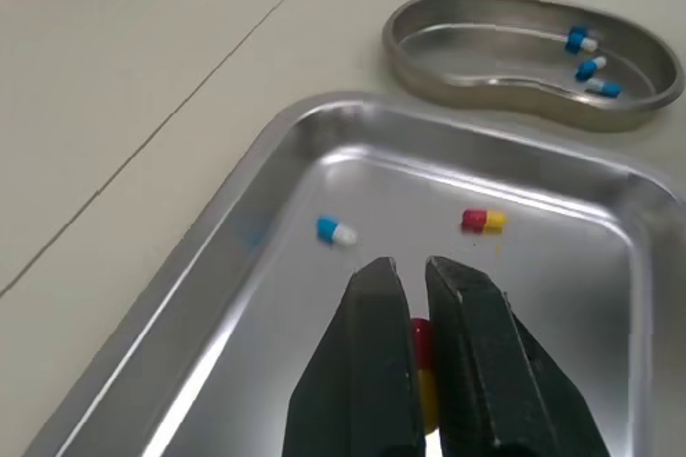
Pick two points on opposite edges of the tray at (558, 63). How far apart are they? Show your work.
Real size ≈ 17.2 cm
Opposite edges: (383, 33), (683, 85)
Size in pixels = √((683 - 383)² + (85 - 33)²) = 304 px
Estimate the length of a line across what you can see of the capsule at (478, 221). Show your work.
Real size ≈ 2.0 cm
Opposite edges: (463, 221), (505, 221)
Size in pixels = 505 - 463 = 42 px
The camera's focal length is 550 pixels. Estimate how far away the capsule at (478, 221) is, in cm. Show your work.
Distance from the camera = focal length · real size / size in pixels = 550 · 2.0 / 42 = 26.2 cm
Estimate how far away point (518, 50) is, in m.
0.362
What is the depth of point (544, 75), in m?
0.344
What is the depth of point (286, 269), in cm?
23.3
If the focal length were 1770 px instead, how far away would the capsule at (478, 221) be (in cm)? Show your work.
Distance from the camera = focal length · real size / size in pixels = 1770 · 2.0 / 42 = 84.3 cm
